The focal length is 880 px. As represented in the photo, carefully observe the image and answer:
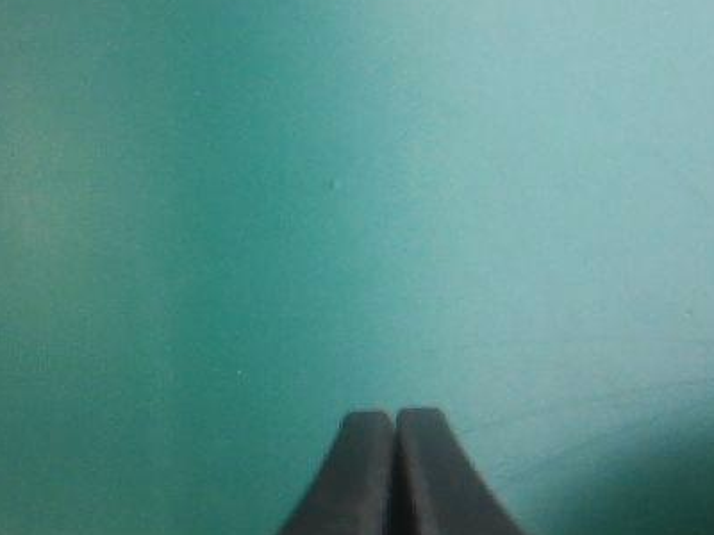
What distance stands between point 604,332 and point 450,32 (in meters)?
0.140

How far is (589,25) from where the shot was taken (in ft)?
1.191

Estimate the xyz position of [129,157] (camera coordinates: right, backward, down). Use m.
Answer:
(-0.089, -0.349, -0.043)

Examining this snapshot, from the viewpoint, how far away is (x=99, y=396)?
1.038 feet

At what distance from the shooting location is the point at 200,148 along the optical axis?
0.349m

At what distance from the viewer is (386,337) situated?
1.048ft

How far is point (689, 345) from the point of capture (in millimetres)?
314

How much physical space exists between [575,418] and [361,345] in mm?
79

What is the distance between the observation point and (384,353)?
0.317 meters

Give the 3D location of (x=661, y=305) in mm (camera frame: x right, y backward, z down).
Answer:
(111, -320, 14)

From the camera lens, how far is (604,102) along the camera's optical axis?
35.0 cm

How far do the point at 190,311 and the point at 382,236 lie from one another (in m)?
0.076

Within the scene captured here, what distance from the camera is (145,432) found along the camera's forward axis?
311mm

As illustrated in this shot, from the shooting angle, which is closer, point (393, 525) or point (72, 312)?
point (393, 525)

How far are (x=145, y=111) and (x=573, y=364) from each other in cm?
19.4

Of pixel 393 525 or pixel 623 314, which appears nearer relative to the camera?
pixel 393 525

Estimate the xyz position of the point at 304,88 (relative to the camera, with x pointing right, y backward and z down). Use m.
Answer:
(-0.021, -0.357, -0.073)

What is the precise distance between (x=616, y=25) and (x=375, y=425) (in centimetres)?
29.9

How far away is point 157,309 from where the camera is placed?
12.87 inches

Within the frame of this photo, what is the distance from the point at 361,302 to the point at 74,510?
0.394 ft
